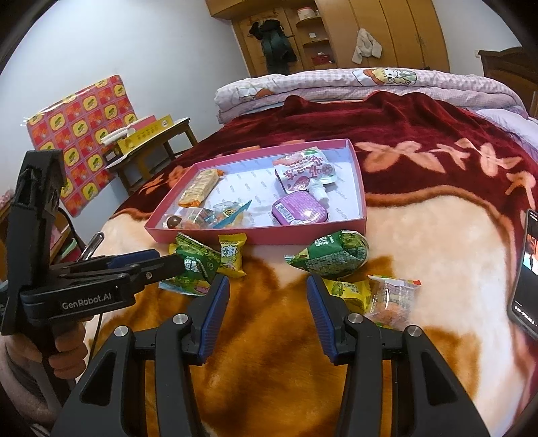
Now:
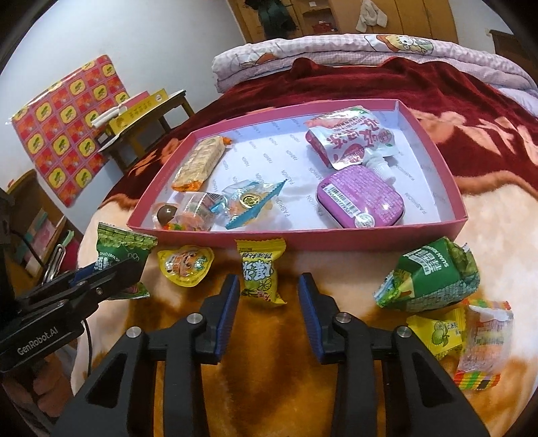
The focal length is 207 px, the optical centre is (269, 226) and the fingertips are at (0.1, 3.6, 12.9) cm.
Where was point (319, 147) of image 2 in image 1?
[280, 179]
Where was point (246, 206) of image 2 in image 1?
[226, 216]
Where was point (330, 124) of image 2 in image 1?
[288, 162]
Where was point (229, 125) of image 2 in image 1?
[223, 160]
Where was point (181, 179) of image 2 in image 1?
[185, 198]
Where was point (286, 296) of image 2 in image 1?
[247, 270]
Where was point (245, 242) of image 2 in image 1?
[223, 236]
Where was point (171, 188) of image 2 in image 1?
[177, 205]
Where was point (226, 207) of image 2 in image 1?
[215, 218]
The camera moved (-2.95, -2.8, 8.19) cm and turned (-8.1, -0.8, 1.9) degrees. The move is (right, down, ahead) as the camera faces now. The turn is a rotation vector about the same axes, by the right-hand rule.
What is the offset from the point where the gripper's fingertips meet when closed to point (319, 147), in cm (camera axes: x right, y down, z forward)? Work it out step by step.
Same point in image 1: (280, 179)
Lens distortion: too large to triangulate
Depth by eye ≈ 16.7 cm
Right of the camera ≈ 4.3 cm
Down from the camera ≈ -6.8 cm
From the fingertips = (right, down, depth) - fingertips = (4.3, -6.8, 16.7) - (0.1, 3.6, 12.9) = (4.2, -10.4, 3.8) cm
Between the fingers? no
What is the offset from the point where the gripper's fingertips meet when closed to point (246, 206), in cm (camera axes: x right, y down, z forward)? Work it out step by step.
Same point in image 1: (226, 216)
Lens distortion: too large to triangulate
Depth by eye ≈ 14.1 cm
Right of the camera = (x - centre x) · depth / focal length = (246 - 269) · 14.1 / 207 = -1.6 cm
Down from the camera = (y - centre y) · depth / focal length = (206 - 226) · 14.1 / 207 = -1.4 cm
From the fingertips = (right, down, depth) - fingertips = (-1.6, -1.4, 14.1) - (0.1, 3.6, 12.9) = (-1.7, -5.0, 1.2) cm
Between the fingers? no
